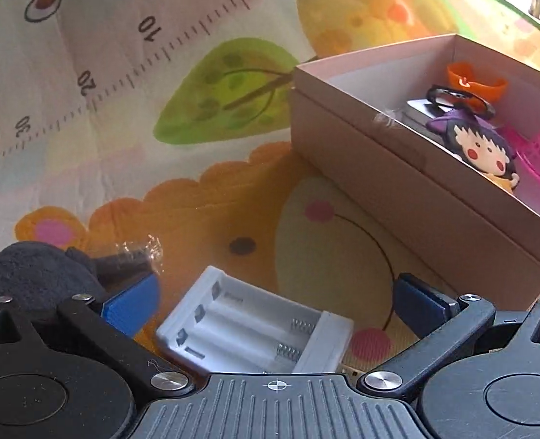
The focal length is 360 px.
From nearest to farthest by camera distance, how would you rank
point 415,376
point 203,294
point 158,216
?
point 415,376 < point 203,294 < point 158,216

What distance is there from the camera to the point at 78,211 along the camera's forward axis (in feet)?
0.77

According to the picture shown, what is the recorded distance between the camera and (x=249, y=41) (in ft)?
1.13

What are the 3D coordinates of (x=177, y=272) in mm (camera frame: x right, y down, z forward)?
(-51, 30, 196)

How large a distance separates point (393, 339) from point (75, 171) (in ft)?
0.91

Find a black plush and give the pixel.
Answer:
(27, 278)

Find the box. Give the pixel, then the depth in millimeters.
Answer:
[420, 181], 167 millimeters

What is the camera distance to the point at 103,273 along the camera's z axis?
6.81 inches

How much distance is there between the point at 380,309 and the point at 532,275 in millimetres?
77

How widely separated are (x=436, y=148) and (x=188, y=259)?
14.3cm

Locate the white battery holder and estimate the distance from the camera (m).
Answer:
(249, 326), 0.157 m

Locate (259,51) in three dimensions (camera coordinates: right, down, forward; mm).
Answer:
(-11, -171, 346)

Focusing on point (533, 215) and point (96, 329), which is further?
point (533, 215)

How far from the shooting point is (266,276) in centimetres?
19.2

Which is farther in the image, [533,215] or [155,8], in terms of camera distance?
[155,8]

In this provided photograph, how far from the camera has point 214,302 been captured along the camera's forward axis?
0.552ft

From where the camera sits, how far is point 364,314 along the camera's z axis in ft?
0.56

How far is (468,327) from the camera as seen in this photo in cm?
7.8

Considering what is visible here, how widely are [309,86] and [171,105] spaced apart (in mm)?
183

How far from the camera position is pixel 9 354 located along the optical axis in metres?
0.06
